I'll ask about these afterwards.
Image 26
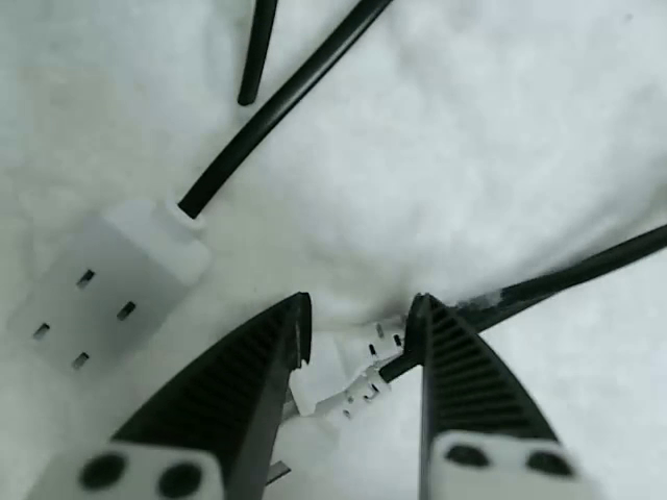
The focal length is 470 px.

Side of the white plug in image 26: left.
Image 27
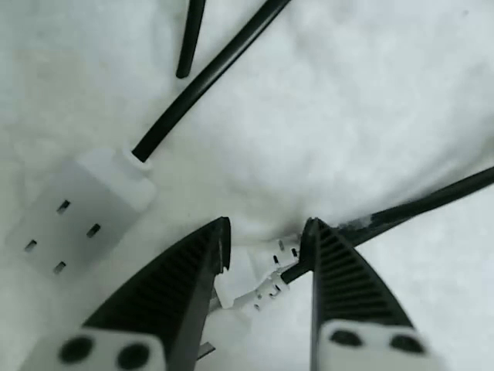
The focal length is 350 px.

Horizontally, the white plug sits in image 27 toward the left.
